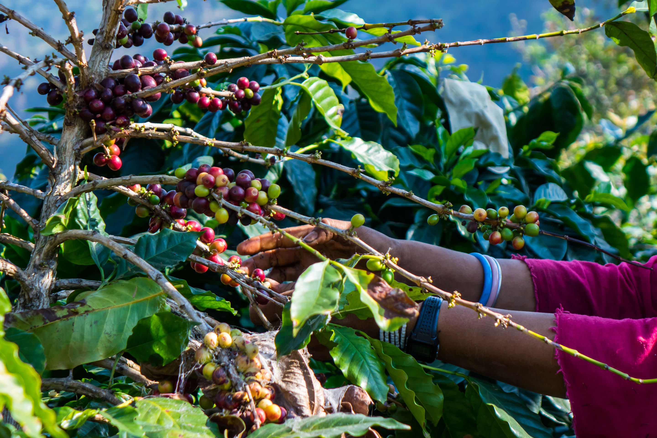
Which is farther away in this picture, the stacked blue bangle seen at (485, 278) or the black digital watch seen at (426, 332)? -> The stacked blue bangle
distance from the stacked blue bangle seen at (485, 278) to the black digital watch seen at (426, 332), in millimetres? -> 163 millimetres
